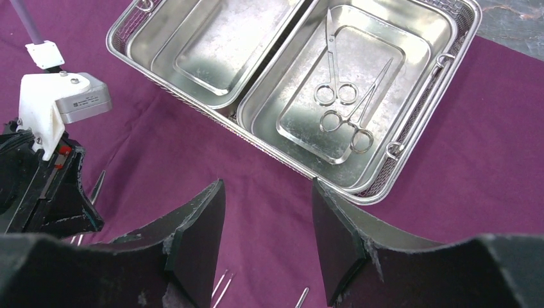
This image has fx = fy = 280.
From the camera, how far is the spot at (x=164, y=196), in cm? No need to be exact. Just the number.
33
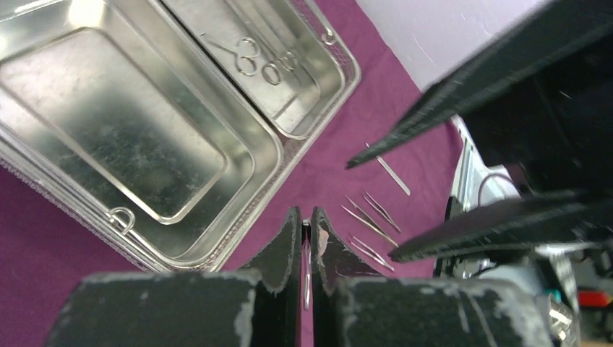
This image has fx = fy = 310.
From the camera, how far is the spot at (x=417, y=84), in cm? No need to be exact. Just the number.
72
